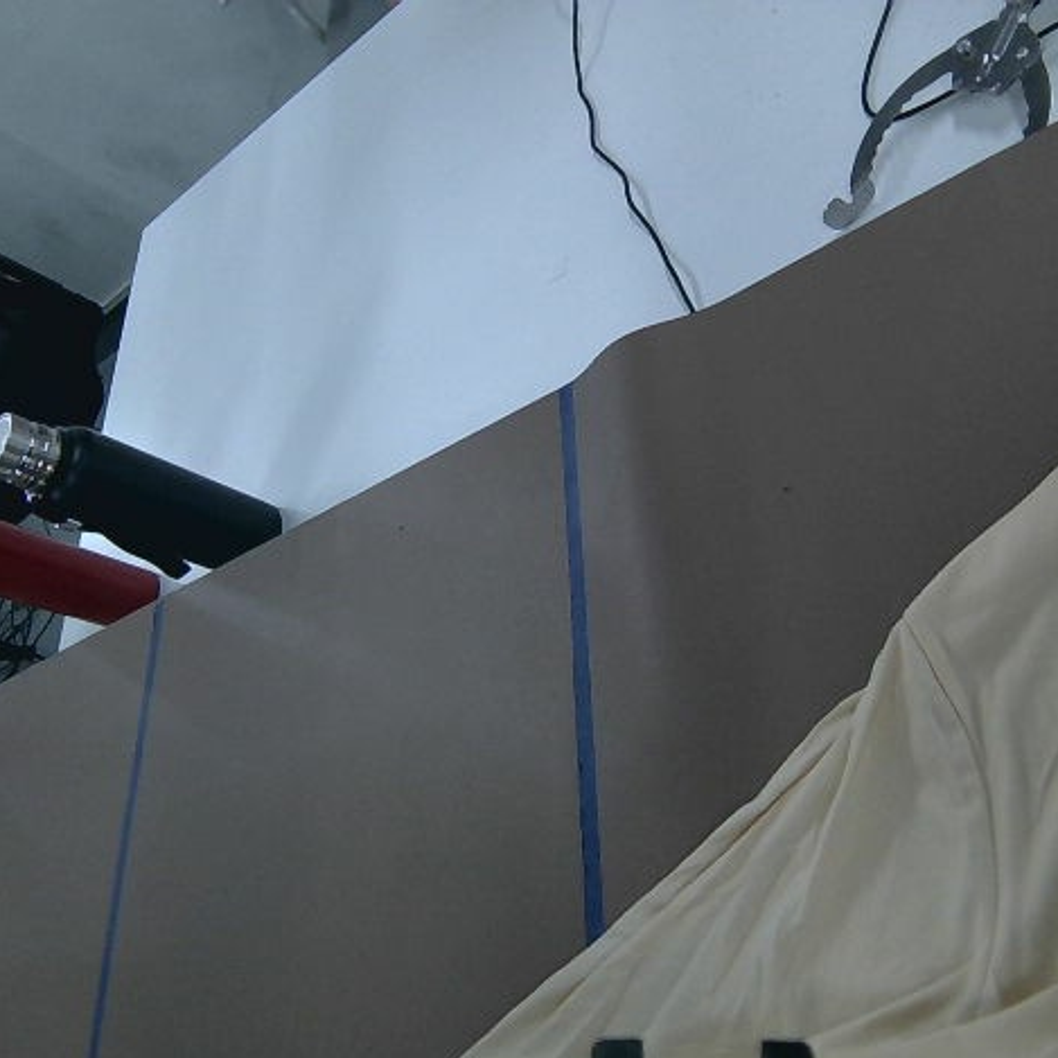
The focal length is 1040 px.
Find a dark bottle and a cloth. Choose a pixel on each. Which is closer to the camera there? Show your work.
Dark bottle: pixel (172, 517), depth ≈ 83.5 cm
Cloth: pixel (1041, 858), depth ≈ 34.1 cm
Depths: 34.1 < 83.5
Answer: cloth
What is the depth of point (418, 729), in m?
0.55
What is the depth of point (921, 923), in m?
0.36
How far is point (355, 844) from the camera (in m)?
0.56
